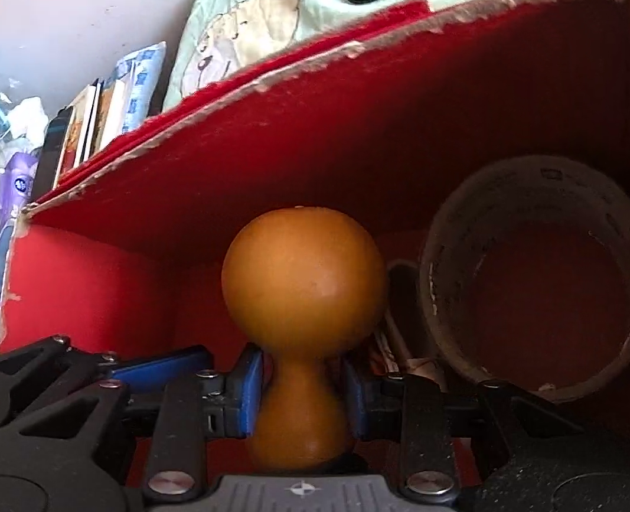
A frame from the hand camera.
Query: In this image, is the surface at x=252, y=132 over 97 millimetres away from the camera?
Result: Yes
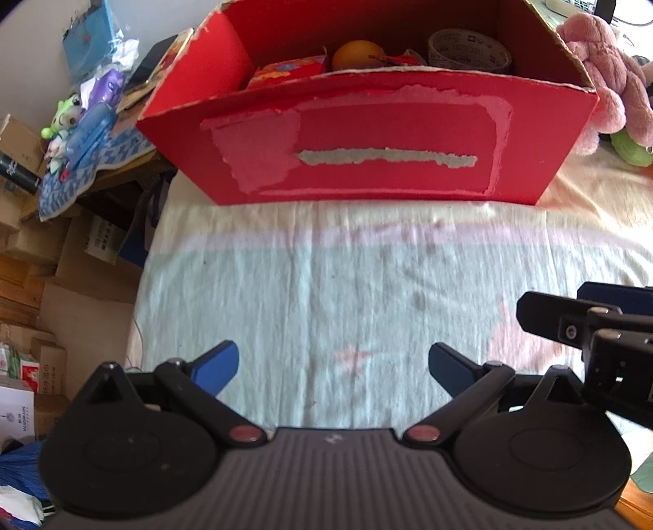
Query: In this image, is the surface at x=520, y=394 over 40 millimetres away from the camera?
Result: Yes
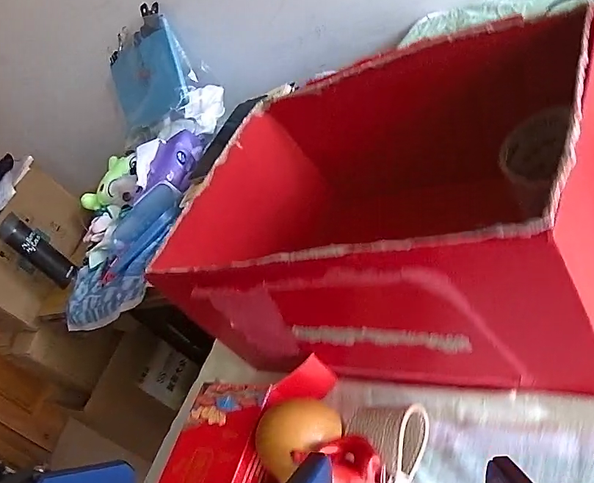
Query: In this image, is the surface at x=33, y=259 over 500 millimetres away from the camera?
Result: Yes
